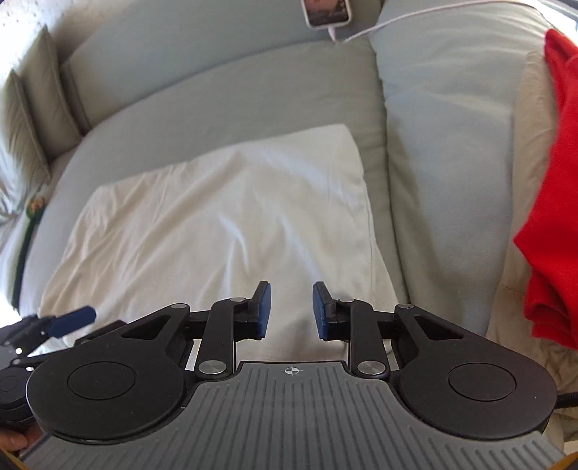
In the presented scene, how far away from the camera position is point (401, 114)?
0.849 feet

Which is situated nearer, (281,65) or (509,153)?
(509,153)

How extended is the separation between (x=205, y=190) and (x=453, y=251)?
0.827 ft

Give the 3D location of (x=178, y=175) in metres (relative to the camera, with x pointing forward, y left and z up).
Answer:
(0.320, 0.151, 0.070)

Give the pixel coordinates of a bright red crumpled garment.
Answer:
(552,202)

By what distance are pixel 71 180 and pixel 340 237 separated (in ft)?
2.093

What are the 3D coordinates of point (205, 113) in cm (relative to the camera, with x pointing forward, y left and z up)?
(38.1, 14.3, 18.2)

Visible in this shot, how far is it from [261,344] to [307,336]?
3.4 cm

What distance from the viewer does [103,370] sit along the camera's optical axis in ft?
0.154

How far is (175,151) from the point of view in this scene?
355 millimetres

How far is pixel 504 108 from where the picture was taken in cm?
16.6

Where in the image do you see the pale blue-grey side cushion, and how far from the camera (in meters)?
[444, 144], 0.203 meters

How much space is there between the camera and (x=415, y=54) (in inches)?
10.33

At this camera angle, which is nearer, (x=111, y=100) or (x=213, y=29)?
(x=213, y=29)

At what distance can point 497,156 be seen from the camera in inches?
6.42

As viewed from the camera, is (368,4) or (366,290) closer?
(366,290)

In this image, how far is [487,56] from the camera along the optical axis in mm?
185

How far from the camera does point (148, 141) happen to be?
1.313ft

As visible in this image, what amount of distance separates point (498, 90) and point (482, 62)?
4.8 cm
